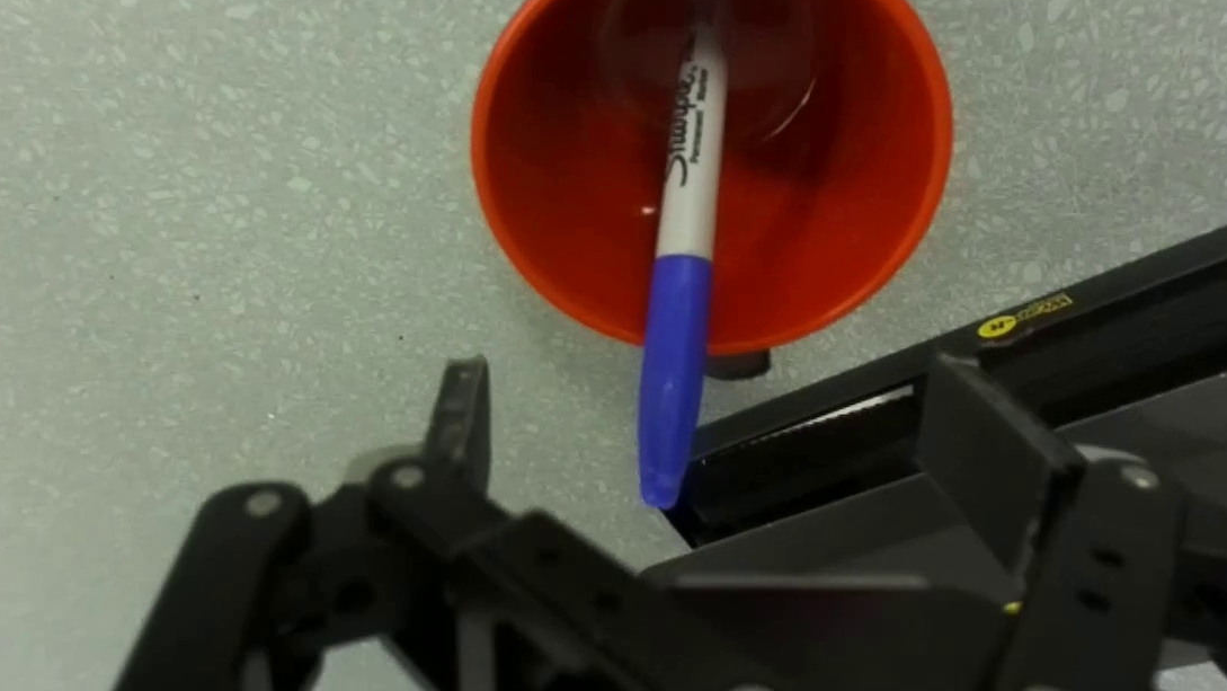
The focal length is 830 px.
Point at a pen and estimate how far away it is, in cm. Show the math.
Location: (681, 330)
Edge pixels: (659, 508), (707, 29)
Span in the image = √((707 − 659)² + (508 − 29)²) = 481 px
True span ≈ 10.6 cm
Depth = focal length × true span ÷ span in the image = 830 × 10.6 ÷ 481 = 18.3 cm
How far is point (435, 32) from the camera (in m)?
0.241
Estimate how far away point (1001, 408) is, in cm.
13.5
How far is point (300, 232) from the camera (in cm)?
29.0
